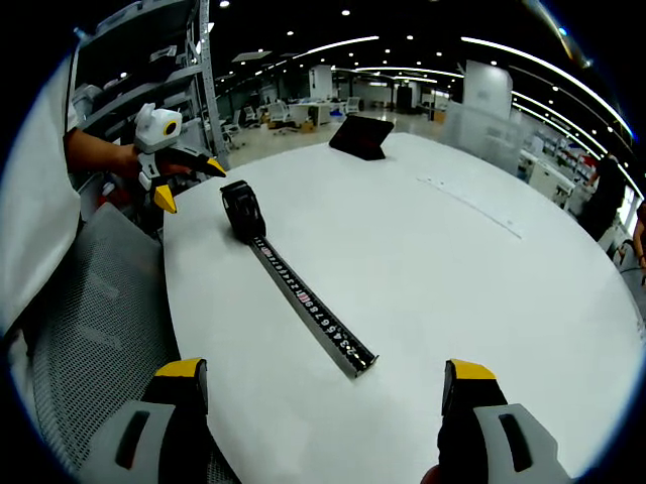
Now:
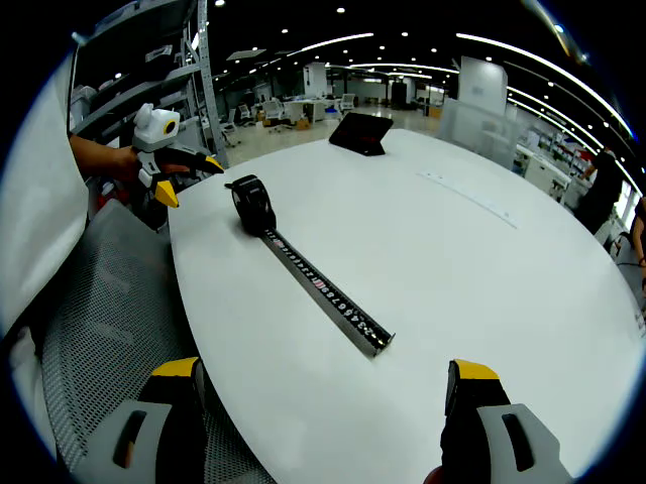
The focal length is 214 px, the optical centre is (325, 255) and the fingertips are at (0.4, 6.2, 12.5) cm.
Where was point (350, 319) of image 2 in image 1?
[333, 336]
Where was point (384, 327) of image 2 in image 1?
[367, 347]
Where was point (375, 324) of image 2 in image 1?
[359, 343]
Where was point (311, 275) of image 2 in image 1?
[296, 288]
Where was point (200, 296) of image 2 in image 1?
[188, 302]
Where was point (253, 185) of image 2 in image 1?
[242, 191]
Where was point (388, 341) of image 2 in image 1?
[371, 362]
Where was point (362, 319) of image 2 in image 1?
[346, 337]
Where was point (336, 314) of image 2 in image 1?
[319, 330]
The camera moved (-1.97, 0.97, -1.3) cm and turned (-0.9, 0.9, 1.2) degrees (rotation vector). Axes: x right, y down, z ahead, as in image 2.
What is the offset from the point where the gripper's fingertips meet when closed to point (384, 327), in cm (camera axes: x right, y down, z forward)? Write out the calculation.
Same point in image 1: (367, 347)
Lens distortion: too large to triangulate
Depth by eye ≈ 21.2 cm
Right of the camera ≈ 6.2 cm
Down from the camera ≈ 7.6 cm
Offset = (right, down, depth) − fingertips = (6.2, 7.6, 21.2) − (0.4, 6.2, 12.5) = (5.8, 1.4, 8.7) cm
Between the fingers? no
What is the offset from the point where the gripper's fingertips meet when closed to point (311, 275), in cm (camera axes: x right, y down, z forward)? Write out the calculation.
Same point in image 1: (296, 288)
Lens distortion: small
Corrected for the turn = (296, 288) rotated by (0.9, -0.9, -1.2) degrees = (293, 285)
Disparity in x = 293 − 311 = -18 px
Pixels from centre = 293 − 325 = -32 px
Depth = (focal length × move right − pixels from centre × move ahead) / disparity = (214 × (-1.97) − (-32) × (-1.3)) / (-18) = (-421.58 − 41.6) / (-18) = -463.18 / (-18) = 25.7 cm
Right of the camera = (x − centre x) × depth / focal length = (311 − 325) × 25.7 / 214 = -1.7 cm
Down from the camera = (y − centre y) × depth / focal length = (275 − 255) × 25.7 / 214 = 2.4 cm
Offset = (right, down, depth) − fingertips = (-1.7, 2.4, 25.7) − (0.4, 6.2, 12.5) = (-2.1, -3.8, 13.2) cm
Between the fingers? no
